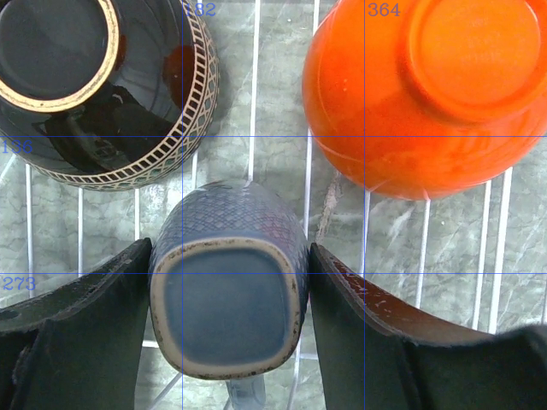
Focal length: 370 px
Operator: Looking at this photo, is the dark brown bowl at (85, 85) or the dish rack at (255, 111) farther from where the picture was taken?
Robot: The dish rack
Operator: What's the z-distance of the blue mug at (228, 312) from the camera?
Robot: About 11.2 centimeters
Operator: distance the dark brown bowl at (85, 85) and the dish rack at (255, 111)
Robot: About 10.3 centimeters
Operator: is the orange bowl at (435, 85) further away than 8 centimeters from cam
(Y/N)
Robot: Y
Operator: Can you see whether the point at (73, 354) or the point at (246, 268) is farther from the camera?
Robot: The point at (246, 268)
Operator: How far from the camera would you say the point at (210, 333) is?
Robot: About 11.2 centimeters
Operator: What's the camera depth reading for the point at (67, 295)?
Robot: About 8.6 centimeters
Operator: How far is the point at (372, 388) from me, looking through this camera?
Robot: About 7.8 centimeters
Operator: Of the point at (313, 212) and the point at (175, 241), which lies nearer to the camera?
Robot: The point at (175, 241)
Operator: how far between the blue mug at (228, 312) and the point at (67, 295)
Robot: About 4.6 centimeters
